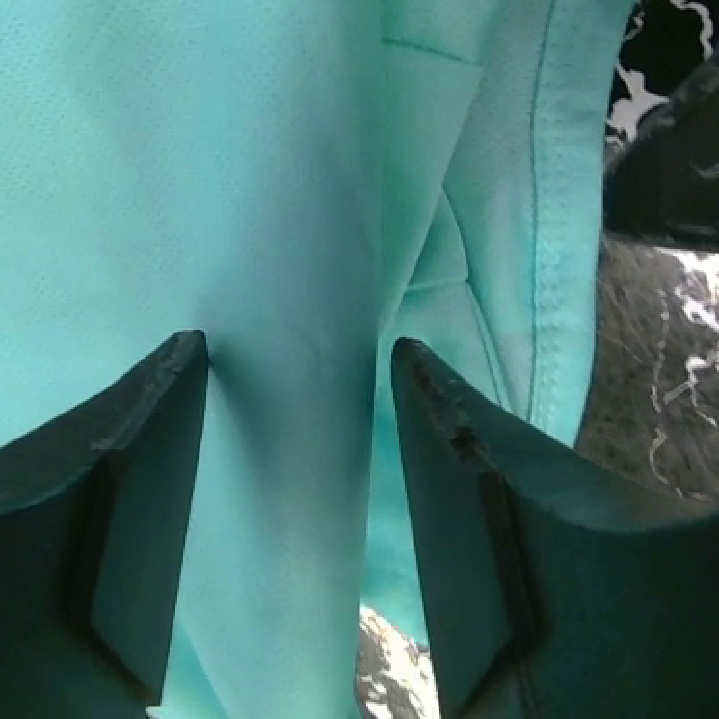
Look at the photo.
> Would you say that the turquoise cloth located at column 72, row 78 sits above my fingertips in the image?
Yes.
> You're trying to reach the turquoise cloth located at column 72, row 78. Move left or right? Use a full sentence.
To bring the tool in line with the turquoise cloth located at column 72, row 78, nudge it left.
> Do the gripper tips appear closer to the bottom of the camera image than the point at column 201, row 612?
No.
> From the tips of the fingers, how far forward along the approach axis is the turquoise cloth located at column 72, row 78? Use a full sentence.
In the gripper's forward direction, the gap from the tips to the turquoise cloth located at column 72, row 78 measures 0.040 meters.
